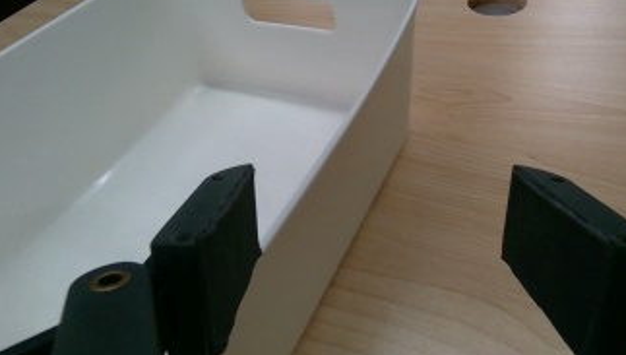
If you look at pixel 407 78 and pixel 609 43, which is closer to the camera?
pixel 407 78

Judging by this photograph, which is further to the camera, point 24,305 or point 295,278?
point 24,305

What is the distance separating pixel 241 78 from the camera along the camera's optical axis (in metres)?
0.33

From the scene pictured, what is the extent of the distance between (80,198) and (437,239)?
22.5 cm

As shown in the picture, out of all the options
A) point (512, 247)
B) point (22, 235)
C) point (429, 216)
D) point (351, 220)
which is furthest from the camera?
point (22, 235)

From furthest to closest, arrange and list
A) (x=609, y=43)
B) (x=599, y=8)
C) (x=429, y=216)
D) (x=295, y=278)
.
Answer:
(x=599, y=8) > (x=609, y=43) > (x=429, y=216) > (x=295, y=278)

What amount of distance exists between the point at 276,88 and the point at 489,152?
15.9cm

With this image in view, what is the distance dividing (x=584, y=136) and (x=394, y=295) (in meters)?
0.15

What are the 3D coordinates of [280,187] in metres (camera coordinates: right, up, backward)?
(-0.019, -0.006, -0.258)

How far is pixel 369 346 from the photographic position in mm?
187

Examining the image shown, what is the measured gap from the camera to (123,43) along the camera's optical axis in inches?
11.30

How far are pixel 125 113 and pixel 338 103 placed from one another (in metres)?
0.15

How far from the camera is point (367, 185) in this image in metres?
0.21

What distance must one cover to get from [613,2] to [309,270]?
34.3 cm

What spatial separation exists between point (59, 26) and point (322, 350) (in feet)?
0.77

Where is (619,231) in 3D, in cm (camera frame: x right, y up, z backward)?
(5.1, -0.9, -6.6)

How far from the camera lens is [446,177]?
0.24 meters

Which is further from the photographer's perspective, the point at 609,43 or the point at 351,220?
the point at 609,43

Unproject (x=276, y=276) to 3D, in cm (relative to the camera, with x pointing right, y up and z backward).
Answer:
(-1.1, -3.2, -13.6)

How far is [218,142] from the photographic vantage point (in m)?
0.29

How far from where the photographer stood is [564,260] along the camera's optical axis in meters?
0.07

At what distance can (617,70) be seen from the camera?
270 mm

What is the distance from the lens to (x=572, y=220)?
0.238 ft
